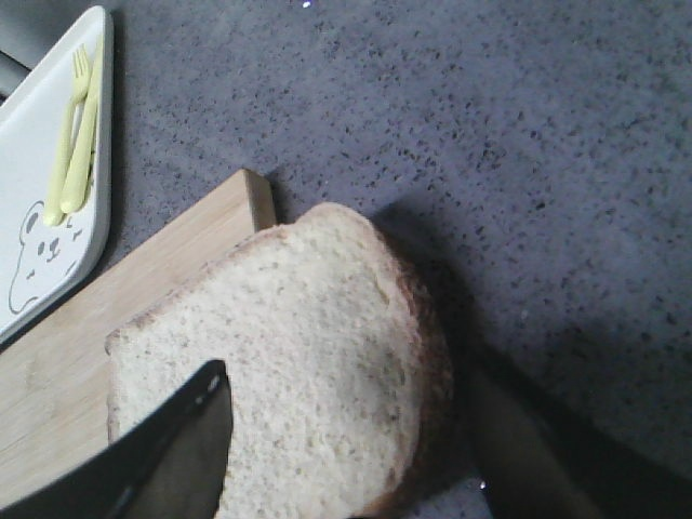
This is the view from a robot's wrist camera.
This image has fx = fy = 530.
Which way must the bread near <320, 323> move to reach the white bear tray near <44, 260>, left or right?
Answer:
Left.
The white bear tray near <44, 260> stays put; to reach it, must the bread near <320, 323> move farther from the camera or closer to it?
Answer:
Farther.
